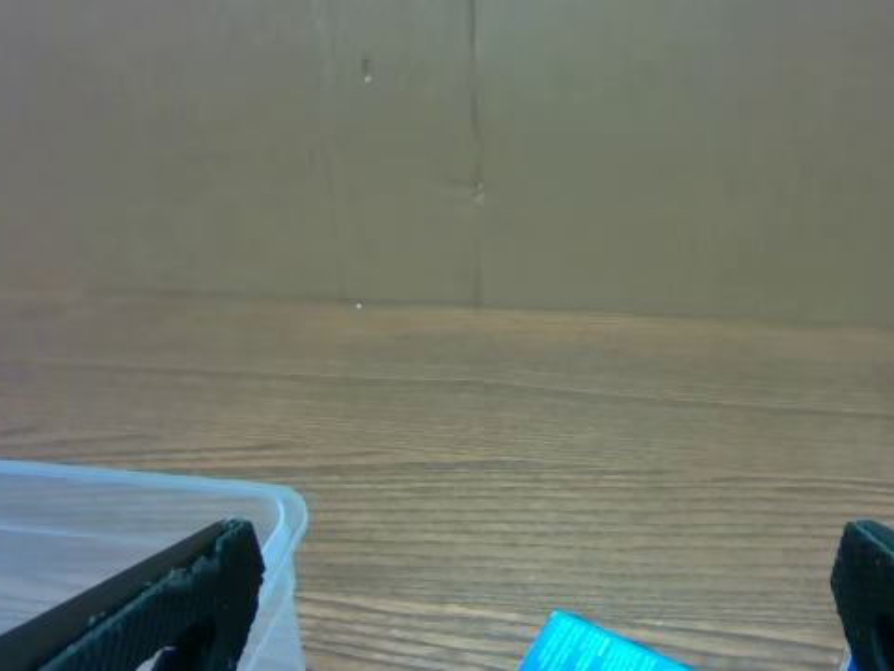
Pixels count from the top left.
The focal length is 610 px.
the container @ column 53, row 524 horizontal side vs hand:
Left
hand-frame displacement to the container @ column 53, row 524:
Left 20.7 cm, down 10.9 cm and forward 12.5 cm
